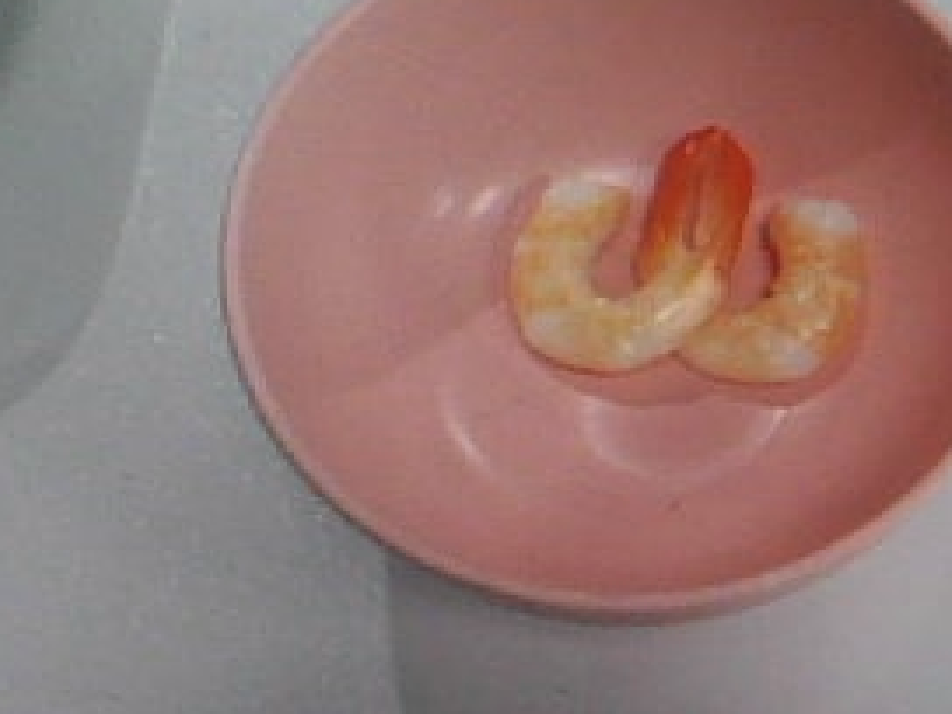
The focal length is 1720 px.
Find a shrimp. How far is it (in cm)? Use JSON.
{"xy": [778, 341], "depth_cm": 32.7}
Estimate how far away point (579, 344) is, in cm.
32.8
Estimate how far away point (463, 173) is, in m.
0.331
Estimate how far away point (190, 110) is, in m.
0.367
